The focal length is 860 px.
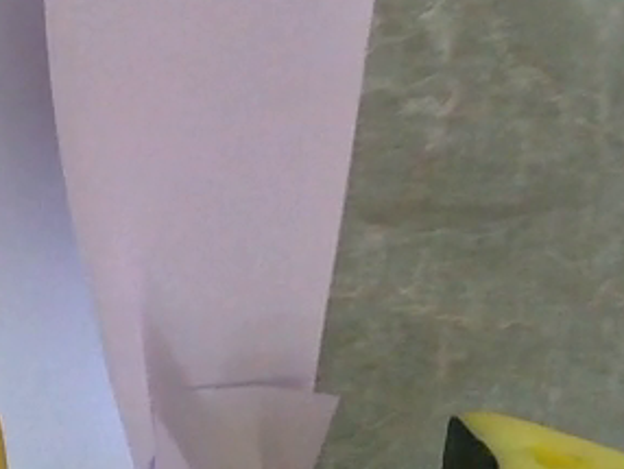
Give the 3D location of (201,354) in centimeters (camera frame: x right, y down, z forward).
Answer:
(-2.4, 2.6, 18.9)

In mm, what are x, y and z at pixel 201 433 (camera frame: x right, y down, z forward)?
(-25, 44, 196)

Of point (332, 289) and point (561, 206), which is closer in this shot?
point (332, 289)

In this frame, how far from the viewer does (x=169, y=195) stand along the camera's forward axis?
0.171 metres

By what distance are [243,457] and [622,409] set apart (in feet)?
0.574

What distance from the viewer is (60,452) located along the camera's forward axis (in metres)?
0.172

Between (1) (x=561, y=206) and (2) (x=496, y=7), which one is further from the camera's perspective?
(1) (x=561, y=206)

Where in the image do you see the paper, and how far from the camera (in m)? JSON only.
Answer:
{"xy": [197, 121], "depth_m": 0.170}

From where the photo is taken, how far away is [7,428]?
0.162 m

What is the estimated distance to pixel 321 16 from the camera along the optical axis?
18.4 cm

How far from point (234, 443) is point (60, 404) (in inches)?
1.95

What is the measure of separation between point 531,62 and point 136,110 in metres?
0.121

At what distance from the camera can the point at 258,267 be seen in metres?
0.193

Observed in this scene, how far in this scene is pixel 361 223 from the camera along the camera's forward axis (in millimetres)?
210

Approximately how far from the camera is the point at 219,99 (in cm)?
17.2

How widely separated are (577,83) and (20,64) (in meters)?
0.168

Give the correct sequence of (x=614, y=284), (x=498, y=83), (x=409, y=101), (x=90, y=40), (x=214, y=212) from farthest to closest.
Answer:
1. (x=614, y=284)
2. (x=498, y=83)
3. (x=409, y=101)
4. (x=214, y=212)
5. (x=90, y=40)

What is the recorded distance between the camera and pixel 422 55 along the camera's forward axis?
0.207 m
